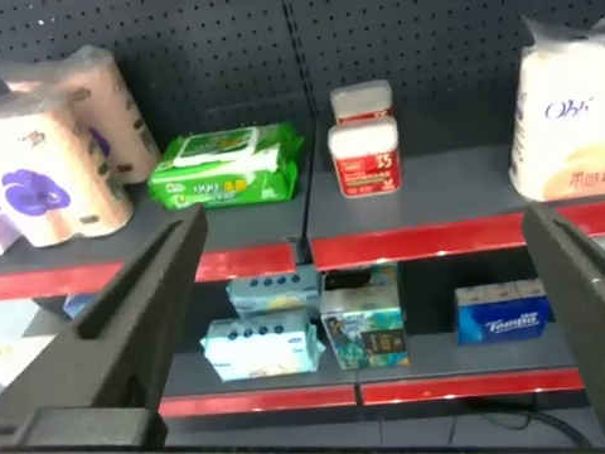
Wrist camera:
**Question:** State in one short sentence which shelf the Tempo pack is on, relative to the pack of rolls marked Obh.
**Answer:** The Tempo pack is on the shelf below the pack of rolls.

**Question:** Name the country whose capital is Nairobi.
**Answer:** Kenya

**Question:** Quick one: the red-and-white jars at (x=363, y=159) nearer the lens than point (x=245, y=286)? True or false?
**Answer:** True

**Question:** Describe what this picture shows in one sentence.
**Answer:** A gripper reaches toward dark store shelves with red edges, stocked with paper rolls, packs of wipes, tissues and small red containers with white lids.

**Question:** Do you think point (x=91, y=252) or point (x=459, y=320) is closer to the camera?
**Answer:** point (x=91, y=252)

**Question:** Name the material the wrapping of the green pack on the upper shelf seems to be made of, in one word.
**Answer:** Plastic

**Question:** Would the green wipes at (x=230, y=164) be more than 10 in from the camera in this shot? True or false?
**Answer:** True

